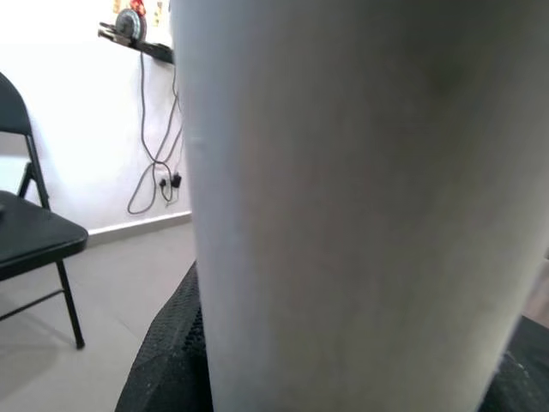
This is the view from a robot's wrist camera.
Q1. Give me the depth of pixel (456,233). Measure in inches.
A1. That's 2.0 inches.

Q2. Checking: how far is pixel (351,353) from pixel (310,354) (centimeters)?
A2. Estimated: 0.7 centimeters.

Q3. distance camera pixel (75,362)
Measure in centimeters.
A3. 88.8 centimeters, roughly.

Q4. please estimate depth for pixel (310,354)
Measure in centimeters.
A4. It's roughly 6.1 centimeters from the lens.

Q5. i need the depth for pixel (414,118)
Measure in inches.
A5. About 1.8 inches.

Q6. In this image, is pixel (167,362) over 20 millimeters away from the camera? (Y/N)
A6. Y

